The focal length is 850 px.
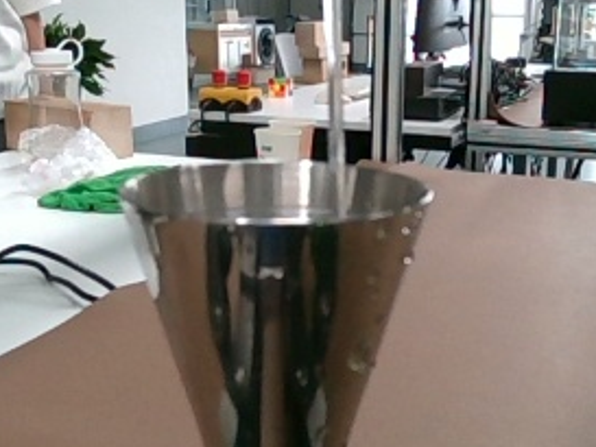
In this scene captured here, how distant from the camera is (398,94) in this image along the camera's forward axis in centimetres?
136.5

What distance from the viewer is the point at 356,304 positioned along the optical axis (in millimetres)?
112

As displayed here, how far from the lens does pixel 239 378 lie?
0.376 ft

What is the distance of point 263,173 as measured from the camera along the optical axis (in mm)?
146

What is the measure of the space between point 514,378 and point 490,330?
9.3cm

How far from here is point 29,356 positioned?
640 millimetres

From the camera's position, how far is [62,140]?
126.1 cm

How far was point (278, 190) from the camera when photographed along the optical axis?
0.144 m

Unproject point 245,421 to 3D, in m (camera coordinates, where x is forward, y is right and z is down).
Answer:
(0.119, -0.007, 0.028)

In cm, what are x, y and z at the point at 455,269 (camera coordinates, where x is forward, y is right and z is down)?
(85.1, 15.9, 4.6)

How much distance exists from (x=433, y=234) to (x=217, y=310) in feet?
2.887

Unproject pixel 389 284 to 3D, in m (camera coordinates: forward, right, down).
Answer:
(0.115, 0.013, 0.008)

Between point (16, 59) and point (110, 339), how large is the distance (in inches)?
63.36

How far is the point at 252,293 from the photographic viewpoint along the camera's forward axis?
0.355ft

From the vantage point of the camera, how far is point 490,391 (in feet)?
1.889
